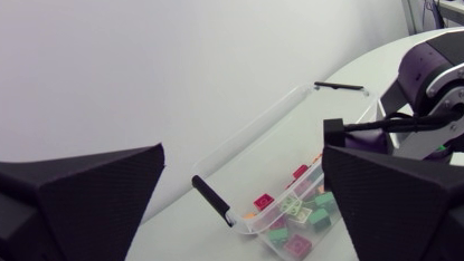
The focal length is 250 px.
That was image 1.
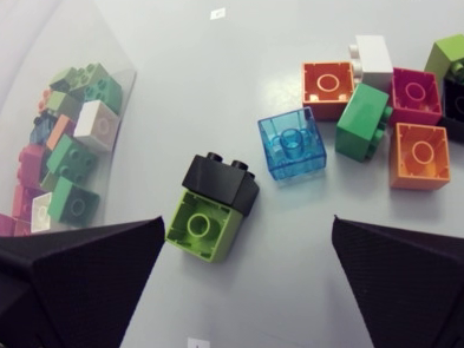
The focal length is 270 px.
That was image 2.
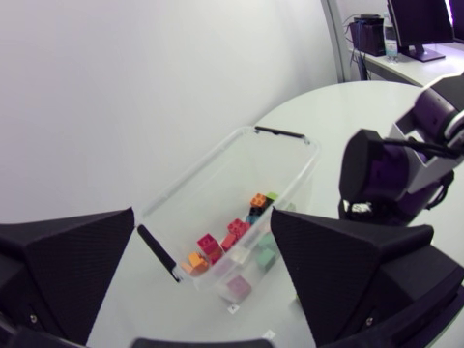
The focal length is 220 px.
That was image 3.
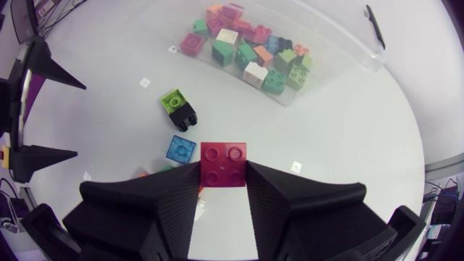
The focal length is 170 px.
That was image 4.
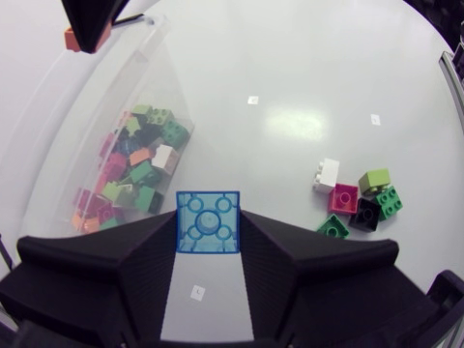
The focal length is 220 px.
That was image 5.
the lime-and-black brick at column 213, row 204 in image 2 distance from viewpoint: 5.8 inches
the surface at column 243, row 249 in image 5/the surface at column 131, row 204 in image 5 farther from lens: the surface at column 131, row 204 in image 5
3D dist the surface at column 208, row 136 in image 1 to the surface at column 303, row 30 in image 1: 18.2 inches
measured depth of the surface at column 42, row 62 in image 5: 12.7 inches
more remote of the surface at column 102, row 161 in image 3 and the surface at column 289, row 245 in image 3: the surface at column 102, row 161 in image 3
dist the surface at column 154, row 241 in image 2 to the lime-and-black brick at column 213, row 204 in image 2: 1.9 inches
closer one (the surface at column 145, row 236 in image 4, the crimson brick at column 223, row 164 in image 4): the surface at column 145, row 236 in image 4
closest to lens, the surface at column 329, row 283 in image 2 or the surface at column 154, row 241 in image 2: the surface at column 154, row 241 in image 2
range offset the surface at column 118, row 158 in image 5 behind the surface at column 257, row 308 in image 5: 3.9 inches
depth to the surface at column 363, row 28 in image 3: 36.3 inches
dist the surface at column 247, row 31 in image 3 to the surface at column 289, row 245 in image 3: 31.8 inches
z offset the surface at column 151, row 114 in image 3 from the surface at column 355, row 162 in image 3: 14.5 inches
